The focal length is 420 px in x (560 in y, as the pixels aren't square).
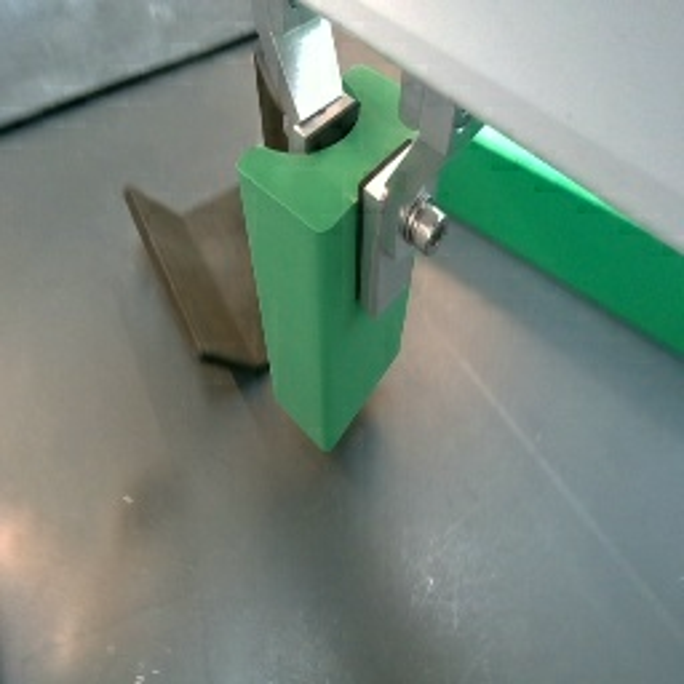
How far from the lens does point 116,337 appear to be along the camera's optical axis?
0.252 m

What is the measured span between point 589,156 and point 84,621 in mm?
219

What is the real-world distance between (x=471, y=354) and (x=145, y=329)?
196mm

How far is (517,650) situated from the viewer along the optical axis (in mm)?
172

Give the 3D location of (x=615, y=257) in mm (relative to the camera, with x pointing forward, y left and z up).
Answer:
(237, -162, 36)

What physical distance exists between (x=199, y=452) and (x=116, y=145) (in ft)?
0.787

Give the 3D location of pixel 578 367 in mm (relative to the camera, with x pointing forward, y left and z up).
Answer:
(237, -140, -11)

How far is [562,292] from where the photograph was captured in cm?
26.4

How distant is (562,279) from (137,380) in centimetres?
26.4

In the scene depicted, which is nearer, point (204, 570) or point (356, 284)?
point (356, 284)

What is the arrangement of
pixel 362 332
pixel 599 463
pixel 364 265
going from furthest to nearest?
pixel 599 463 > pixel 362 332 > pixel 364 265

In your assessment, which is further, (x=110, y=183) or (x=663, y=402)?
(x=110, y=183)

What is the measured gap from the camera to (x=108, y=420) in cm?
22.6

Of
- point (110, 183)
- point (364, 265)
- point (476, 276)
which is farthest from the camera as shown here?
point (110, 183)

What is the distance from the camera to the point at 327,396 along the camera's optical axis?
0.173 meters

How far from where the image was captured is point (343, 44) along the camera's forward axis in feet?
1.396

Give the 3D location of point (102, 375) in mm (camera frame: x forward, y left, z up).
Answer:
(239, 134, -14)

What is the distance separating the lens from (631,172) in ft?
0.198

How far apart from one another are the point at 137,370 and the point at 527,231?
248 mm

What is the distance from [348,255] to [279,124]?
0.159 meters

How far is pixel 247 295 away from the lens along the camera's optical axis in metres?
0.257

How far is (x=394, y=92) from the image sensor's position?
15.2 cm

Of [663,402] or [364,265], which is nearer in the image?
[364,265]
